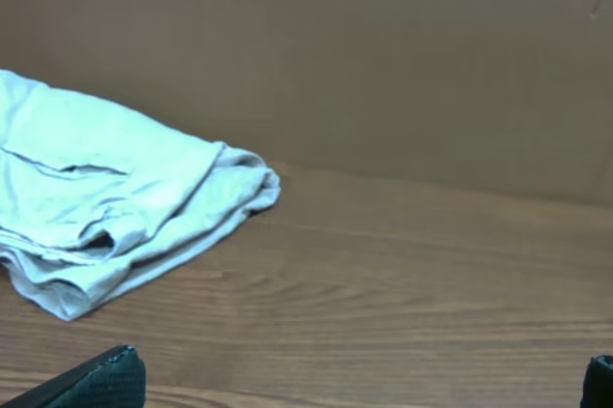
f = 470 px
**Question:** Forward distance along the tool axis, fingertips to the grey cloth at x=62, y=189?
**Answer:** 30.1 cm

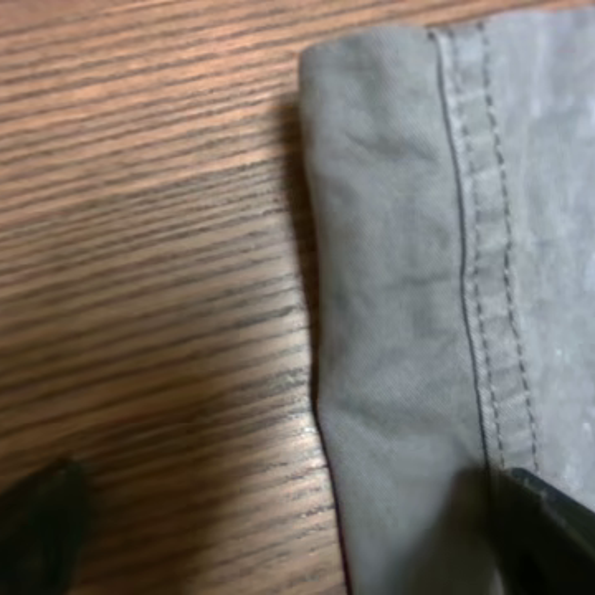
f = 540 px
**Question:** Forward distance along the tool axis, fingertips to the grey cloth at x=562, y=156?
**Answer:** 3.2 cm

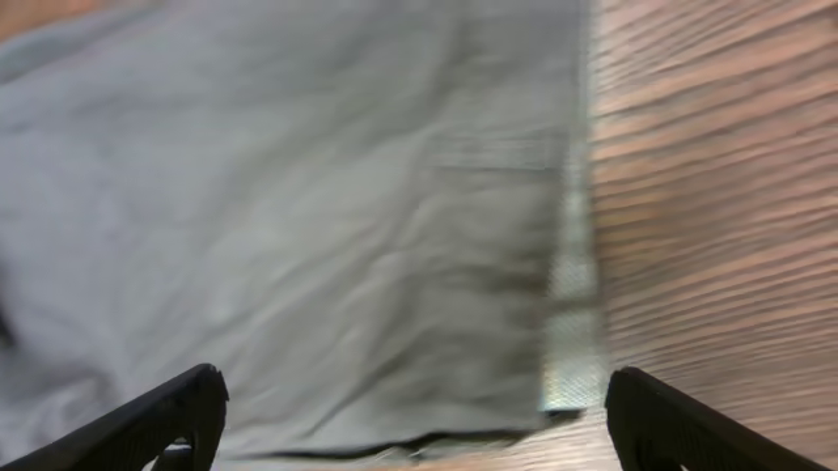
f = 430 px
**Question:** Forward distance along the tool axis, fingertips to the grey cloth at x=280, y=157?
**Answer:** 15.0 cm

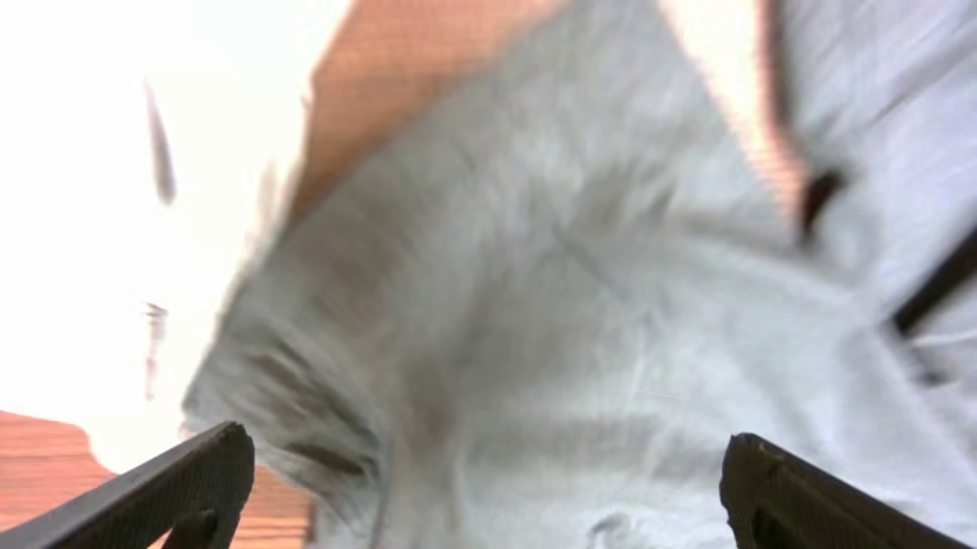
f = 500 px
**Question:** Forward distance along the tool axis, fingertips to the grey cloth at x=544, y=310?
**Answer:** 12.1 cm

